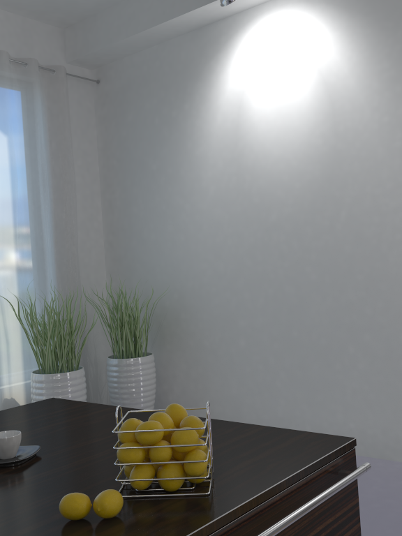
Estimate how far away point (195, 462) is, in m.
1.292
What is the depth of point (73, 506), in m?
1.180
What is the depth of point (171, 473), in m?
1.299
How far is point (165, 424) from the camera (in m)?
1.353
